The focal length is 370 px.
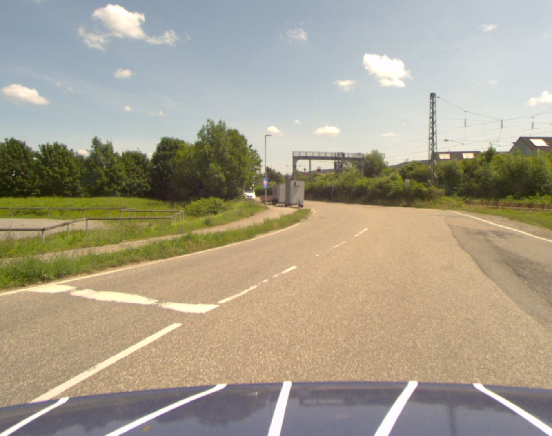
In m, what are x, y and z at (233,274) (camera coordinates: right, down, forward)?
(-0.89, 1.20, 8.11)

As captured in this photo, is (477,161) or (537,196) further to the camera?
(477,161)

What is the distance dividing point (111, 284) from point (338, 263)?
497 centimetres

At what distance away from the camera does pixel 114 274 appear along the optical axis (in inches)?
332

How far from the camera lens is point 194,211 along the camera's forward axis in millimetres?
37075

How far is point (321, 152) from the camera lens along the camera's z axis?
7753cm

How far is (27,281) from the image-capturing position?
7.01 m

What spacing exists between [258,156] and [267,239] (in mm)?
43554

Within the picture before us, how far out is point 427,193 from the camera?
31910 millimetres

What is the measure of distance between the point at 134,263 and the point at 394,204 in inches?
1196

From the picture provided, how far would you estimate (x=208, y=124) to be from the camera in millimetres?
42334

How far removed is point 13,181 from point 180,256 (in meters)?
68.0

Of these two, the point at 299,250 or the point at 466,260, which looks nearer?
the point at 466,260

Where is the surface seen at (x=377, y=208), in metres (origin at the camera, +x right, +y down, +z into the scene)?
(9.11, -0.91, 32.92)

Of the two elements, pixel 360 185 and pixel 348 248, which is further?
pixel 360 185

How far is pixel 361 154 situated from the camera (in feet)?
257

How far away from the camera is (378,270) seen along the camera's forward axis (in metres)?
8.08

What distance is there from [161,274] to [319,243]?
5.81 meters

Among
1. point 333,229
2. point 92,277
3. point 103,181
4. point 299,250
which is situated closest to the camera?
point 92,277

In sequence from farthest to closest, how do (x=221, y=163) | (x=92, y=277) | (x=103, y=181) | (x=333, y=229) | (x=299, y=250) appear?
1. (x=103, y=181)
2. (x=221, y=163)
3. (x=333, y=229)
4. (x=299, y=250)
5. (x=92, y=277)

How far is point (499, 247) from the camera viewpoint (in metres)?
11.0

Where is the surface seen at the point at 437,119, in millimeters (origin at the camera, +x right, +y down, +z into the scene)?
(15266, -9318, 34042)

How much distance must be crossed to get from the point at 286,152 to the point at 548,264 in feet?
228
